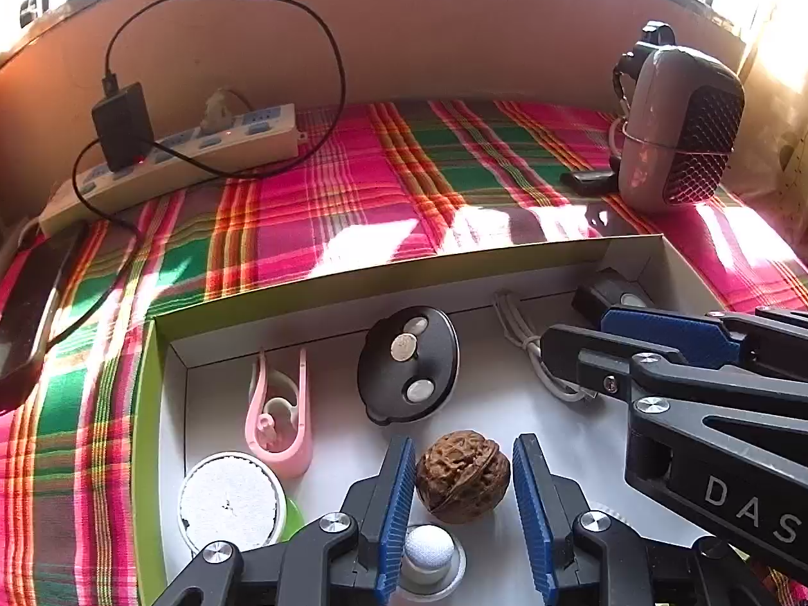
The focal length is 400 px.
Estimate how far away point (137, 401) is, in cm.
9.7
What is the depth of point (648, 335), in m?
0.138
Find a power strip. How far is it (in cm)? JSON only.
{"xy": [175, 173], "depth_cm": 22.5}
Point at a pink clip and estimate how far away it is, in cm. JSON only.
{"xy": [276, 416], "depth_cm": 12.7}
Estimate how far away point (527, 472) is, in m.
0.099
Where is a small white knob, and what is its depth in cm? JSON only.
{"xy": [430, 551], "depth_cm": 9.1}
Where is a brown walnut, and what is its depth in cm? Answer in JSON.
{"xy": [462, 477], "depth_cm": 11.1}
